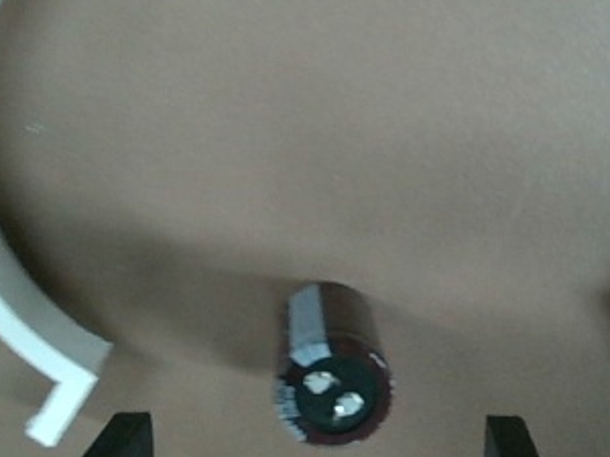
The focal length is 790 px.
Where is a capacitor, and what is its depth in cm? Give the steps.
Pixel: (334, 374)
Opposite edges: (279, 364), (387, 364)
Apparent span = 387 - 279 = 108 px
Actual span ≈ 2.7 cm
Depth = focal length · actual span / apparent span = 790 · 2.7 / 108 = 19.8 cm
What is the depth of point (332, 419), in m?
0.196
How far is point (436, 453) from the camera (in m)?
0.254
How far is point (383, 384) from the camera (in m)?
0.197
